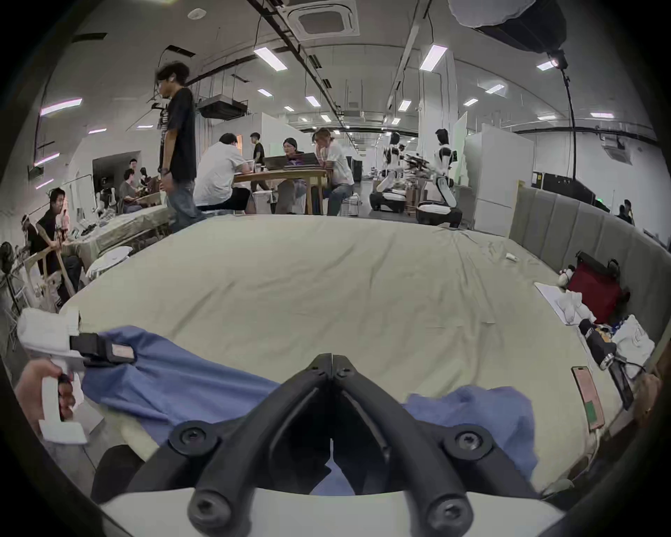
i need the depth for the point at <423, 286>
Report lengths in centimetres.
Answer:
about 45.5 centimetres
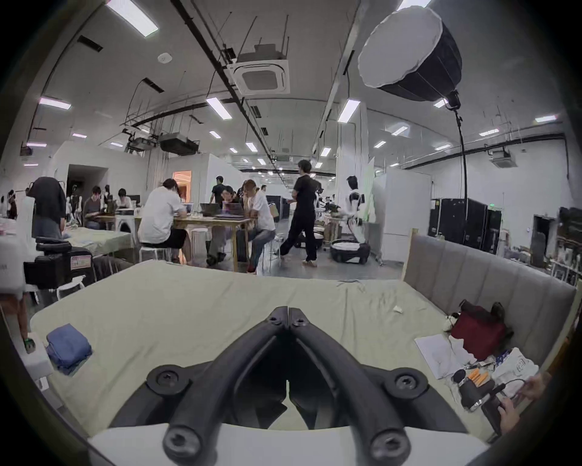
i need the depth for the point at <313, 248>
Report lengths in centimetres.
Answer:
about 277.0 centimetres
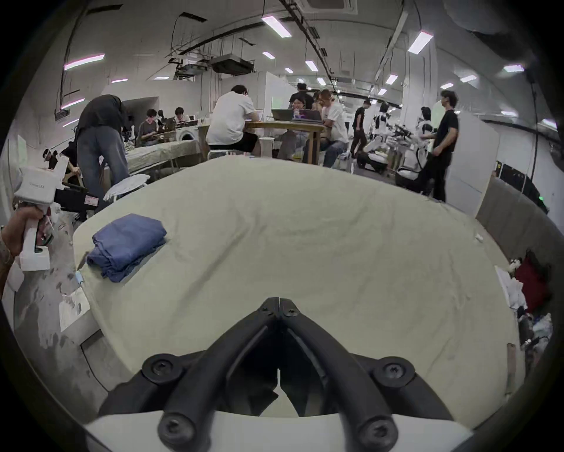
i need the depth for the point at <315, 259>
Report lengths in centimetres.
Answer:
about 33.4 centimetres
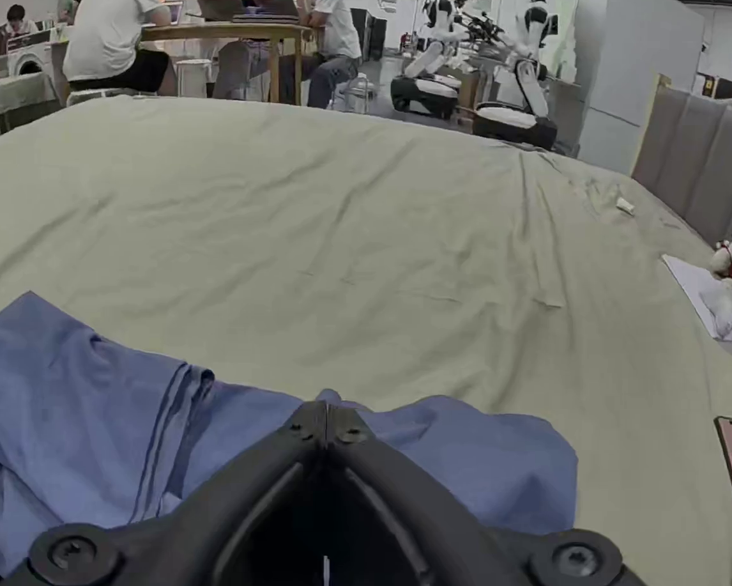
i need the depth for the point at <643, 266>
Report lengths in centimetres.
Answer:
about 49.7 centimetres
